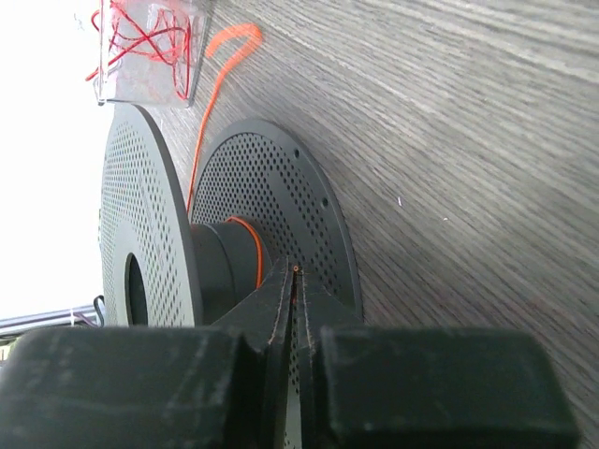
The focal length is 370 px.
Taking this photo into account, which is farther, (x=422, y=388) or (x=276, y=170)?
(x=276, y=170)

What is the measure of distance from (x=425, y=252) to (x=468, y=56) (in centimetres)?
6.0

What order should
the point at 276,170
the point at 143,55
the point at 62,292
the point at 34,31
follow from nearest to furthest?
1. the point at 276,170
2. the point at 143,55
3. the point at 34,31
4. the point at 62,292

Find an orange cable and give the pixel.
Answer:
(259, 253)

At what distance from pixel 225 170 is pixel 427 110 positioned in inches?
5.13

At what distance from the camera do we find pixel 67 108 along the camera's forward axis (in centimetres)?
58.3

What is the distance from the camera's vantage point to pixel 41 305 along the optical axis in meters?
0.805

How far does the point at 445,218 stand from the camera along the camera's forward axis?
113 mm

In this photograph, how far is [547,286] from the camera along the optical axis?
0.298 ft

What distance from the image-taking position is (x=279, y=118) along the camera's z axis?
7.25 inches

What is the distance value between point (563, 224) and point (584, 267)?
0.011 meters

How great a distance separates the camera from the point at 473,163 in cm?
10.5

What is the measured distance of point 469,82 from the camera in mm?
104

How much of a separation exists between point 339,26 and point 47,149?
640 millimetres

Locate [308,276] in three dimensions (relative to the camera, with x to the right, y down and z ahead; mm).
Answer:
(2, 17, 123)

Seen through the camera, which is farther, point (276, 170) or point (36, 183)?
point (36, 183)

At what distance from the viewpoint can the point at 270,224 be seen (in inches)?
7.03

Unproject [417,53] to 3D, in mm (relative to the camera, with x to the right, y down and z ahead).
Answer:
(38, -55, 117)
